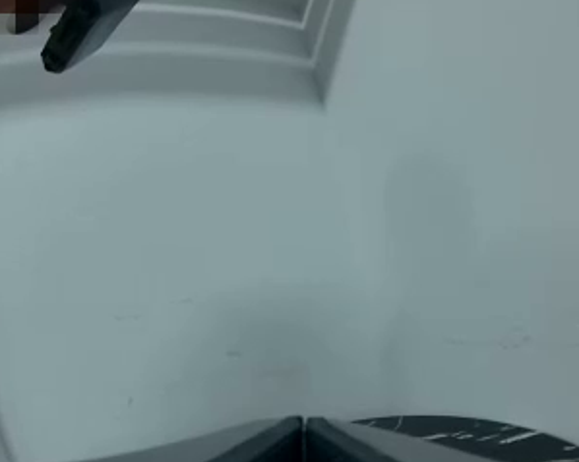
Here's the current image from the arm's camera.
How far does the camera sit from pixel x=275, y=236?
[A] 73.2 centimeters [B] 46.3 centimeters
[A] 73.2 centimeters
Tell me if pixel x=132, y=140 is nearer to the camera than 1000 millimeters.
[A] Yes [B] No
[A] Yes
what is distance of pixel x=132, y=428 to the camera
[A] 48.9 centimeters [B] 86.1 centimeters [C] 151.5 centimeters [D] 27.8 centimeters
[A] 48.9 centimeters
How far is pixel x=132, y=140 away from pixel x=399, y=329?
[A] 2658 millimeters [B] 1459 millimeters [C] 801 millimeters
[C] 801 millimeters
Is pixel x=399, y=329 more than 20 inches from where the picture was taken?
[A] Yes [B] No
[A] Yes
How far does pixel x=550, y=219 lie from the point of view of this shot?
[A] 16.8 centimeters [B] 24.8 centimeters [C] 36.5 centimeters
[C] 36.5 centimeters
